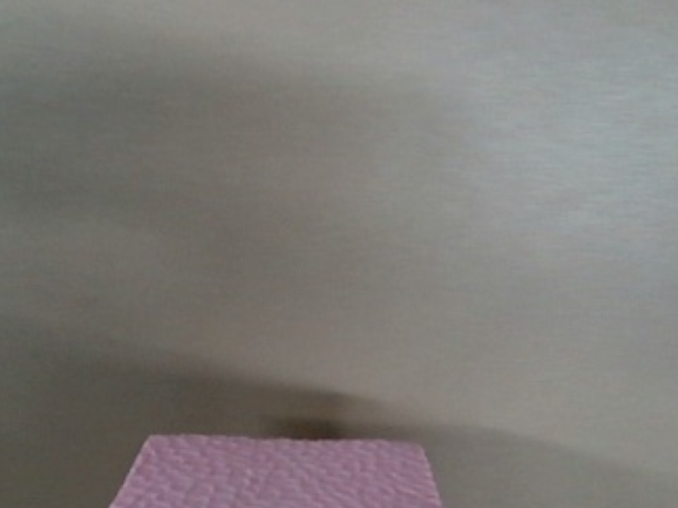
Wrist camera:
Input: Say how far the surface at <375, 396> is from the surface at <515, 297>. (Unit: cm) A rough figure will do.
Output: Around 4 centimeters.
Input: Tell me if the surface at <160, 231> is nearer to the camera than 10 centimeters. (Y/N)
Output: N.
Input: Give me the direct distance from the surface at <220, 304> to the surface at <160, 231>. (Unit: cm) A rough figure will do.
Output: Around 2 centimeters.
